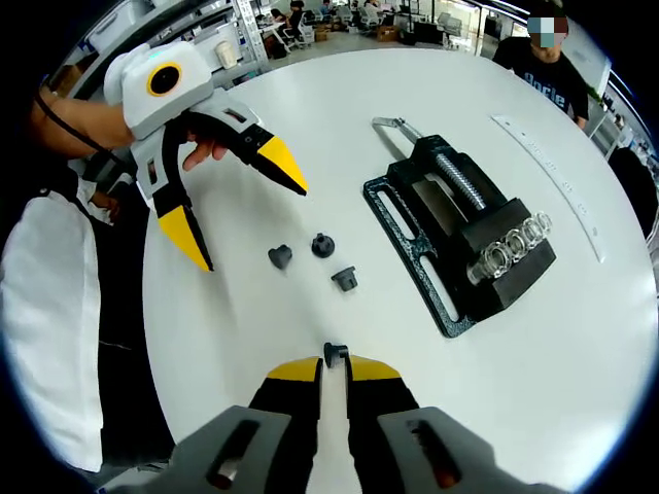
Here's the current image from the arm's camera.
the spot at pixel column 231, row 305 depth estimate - 171 mm
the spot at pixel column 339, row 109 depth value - 264 mm
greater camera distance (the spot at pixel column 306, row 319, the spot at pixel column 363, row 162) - the spot at pixel column 363, row 162
